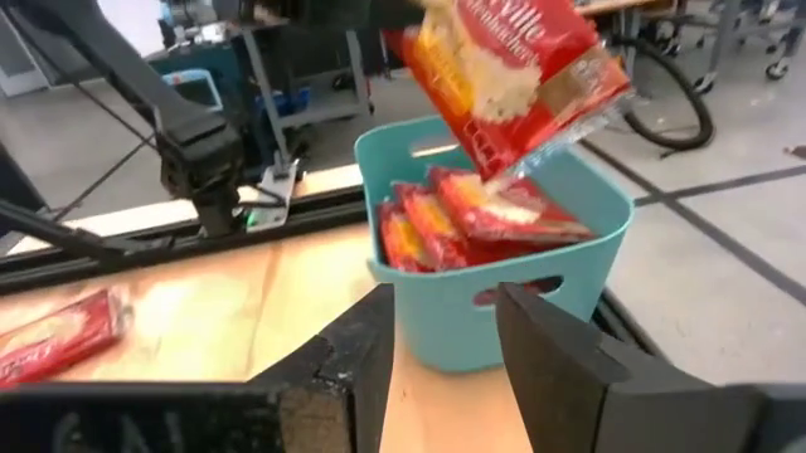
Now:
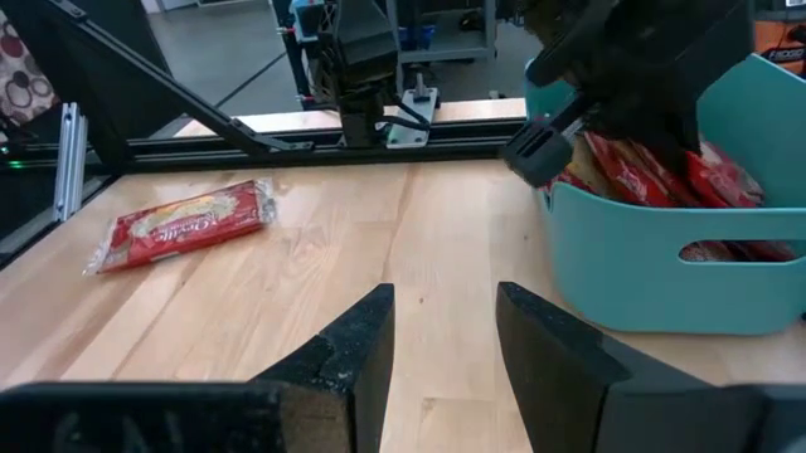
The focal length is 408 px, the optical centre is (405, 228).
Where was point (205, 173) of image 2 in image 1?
[51, 288]
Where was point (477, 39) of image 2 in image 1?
[351, 98]
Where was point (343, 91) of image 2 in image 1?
[195, 184]
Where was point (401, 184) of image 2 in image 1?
[265, 265]
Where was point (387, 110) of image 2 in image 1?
[244, 194]
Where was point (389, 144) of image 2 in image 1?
[249, 227]
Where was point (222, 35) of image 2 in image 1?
[80, 120]
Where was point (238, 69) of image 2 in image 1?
[104, 154]
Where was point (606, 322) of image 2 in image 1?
[447, 366]
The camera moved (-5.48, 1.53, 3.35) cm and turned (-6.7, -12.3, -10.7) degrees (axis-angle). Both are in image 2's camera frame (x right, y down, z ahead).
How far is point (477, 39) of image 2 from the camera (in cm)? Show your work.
In image 1: (351, 98)
Lens distortion: small
With the camera's turn undone = (351, 98) rotated by (6.7, 12.3, 10.7) degrees = (469, 43)
Shift in x = 469 - 477 = -8 px, too small to triangulate
Estimated depth ≈ 264.7 cm
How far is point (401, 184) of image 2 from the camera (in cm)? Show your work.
In image 1: (265, 265)
Lens distortion: small
With the camera's turn undone = (265, 265) rotated by (6.7, 12.3, 10.7) degrees = (357, 199)
Shift in x = 357 - 401 = -44 px
Pixels from centre = 357 - 405 = -48 px
Depth = (focal length * move right - pixels from centre * move ahead) / shift = (408 * (-5.48) - (-48) * 3.35) / (-44) = (-2235.84 - (-160.8)) / (-44) = -2075.04 / (-44) = 47.2 cm
